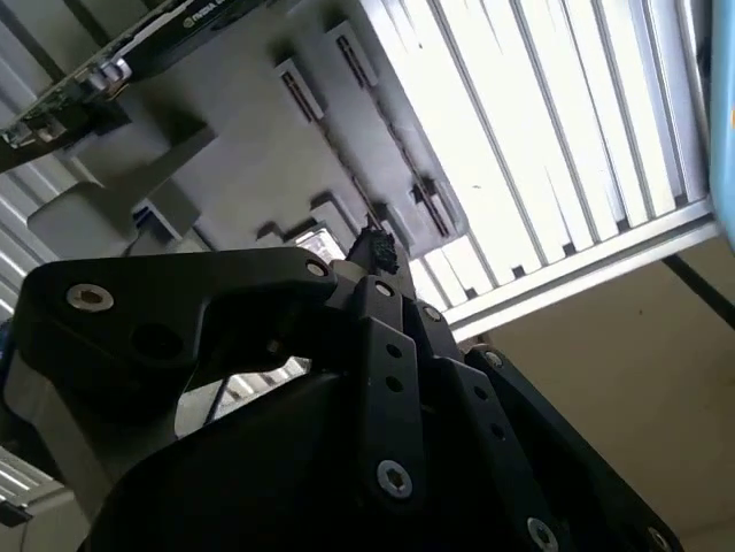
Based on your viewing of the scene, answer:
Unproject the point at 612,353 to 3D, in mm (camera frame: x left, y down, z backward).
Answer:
(-736, 235, -1347)

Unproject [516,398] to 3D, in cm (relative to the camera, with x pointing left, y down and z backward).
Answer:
(-3.4, 2.8, -10.2)

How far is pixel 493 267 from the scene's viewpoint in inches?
13.76

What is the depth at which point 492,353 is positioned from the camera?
0.376 ft

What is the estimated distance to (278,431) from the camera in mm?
70

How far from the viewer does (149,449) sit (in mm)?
66

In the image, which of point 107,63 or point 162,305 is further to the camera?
point 107,63

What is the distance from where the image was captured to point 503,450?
76mm

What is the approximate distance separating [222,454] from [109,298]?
3.1 cm

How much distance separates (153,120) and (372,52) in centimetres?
14.4

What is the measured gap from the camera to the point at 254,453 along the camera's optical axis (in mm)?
65

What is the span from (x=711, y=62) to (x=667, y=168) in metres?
0.066

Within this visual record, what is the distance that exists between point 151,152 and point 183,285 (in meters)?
0.255

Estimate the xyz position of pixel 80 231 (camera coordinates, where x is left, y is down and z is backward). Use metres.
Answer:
(0.110, -0.017, -0.174)

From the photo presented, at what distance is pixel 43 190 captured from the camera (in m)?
0.319

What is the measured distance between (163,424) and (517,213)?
11.75 inches

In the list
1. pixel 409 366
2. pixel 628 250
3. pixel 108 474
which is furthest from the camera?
pixel 628 250

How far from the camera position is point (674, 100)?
281 millimetres

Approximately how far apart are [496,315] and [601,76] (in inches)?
7.31

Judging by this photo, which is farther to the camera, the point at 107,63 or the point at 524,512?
the point at 107,63

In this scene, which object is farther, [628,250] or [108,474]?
[628,250]

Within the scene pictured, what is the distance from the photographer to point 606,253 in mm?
340

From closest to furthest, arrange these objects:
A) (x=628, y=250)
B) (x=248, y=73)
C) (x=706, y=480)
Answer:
(x=248, y=73) → (x=628, y=250) → (x=706, y=480)
